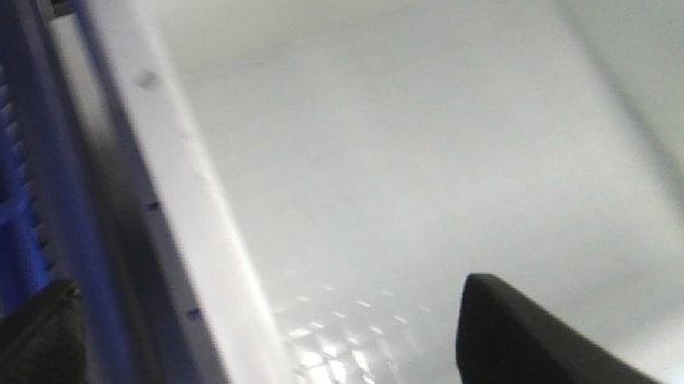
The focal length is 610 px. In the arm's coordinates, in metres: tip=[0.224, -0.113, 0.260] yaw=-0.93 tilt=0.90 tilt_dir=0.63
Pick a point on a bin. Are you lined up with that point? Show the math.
Bin: at (412, 143)
Going straight down, the gripper lands at: (270, 364)
Gap right in the picture ~ 0.108 m
Gap up in the picture ~ 0.196 m
Picture right, in the arm's axes = (cos(yaw), sin(yaw)) = (cos(-0.93), sin(-0.93)) = (0.598, -0.802)
Picture up, in the arm's axes = (-sin(yaw), cos(yaw)) = (0.802, 0.598)
Move = gap right * picture right + gap up * picture up = 0.108 * (0.598, -0.802) + 0.196 * (0.802, 0.598) = (0.222, 0.031) m
Goal = tip + move = (0.224, -0.113) + (0.222, 0.031) = (0.446, -0.082) m
Length of the move = sqrt(0.222**2 + 0.031**2) = 0.224 m
Lined up (within 0.02 m)? 0.224 >= 0.02, so no
